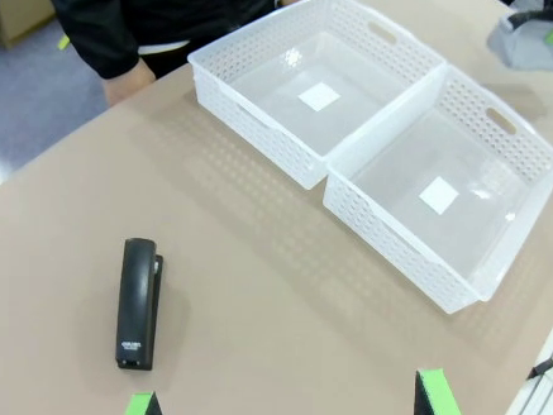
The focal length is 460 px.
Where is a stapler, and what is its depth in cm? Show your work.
Position in the image: (136, 303)
Edge pixels: (131, 368), (145, 240)
Size in pixels = sqrt((145 - 131)^2 + (368 - 240)^2) = 129 px
Real size: about 11.7 cm
Depth = focal length * real size / size in pixels = 460 * 11.7 / 129 = 41.7 cm
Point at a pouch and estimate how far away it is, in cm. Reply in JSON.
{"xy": [537, 44], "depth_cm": 57.6}
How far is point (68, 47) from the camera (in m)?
1.885
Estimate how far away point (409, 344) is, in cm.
45.8
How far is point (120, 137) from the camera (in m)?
0.535
